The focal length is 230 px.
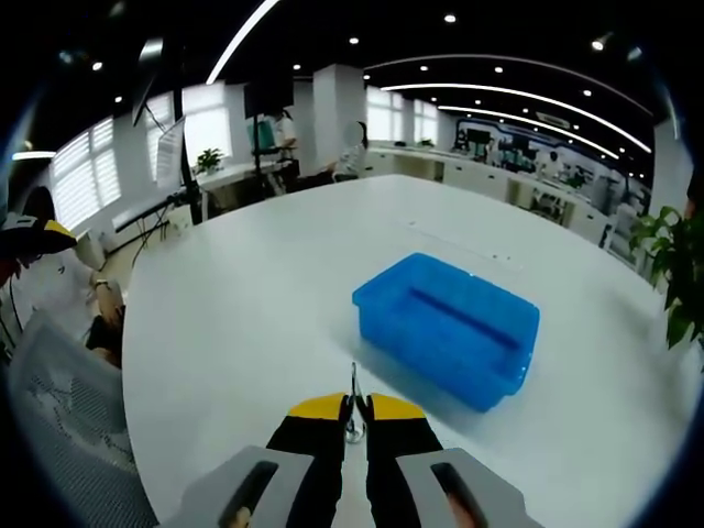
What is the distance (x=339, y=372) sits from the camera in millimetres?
203

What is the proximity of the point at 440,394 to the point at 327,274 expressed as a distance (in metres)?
0.223

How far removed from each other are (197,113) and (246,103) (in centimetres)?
251.0

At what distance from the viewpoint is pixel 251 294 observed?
0.298 meters

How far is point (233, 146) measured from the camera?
331.2 cm

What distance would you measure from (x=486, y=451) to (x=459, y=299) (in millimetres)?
172

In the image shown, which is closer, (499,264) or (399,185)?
(499,264)

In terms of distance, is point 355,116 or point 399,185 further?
point 355,116

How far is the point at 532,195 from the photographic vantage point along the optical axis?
3.148 metres

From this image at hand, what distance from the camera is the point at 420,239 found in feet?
1.419

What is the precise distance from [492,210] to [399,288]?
1.931ft

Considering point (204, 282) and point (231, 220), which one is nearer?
point (204, 282)

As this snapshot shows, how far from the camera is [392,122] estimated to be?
473.8cm

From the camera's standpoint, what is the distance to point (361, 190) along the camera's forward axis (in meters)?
0.764

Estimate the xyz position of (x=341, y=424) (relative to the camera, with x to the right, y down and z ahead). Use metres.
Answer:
(-0.005, 0.050, 0.072)

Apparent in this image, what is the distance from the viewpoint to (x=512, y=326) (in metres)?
0.213

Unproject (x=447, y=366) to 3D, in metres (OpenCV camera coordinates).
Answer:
(0.074, 0.068, 0.169)
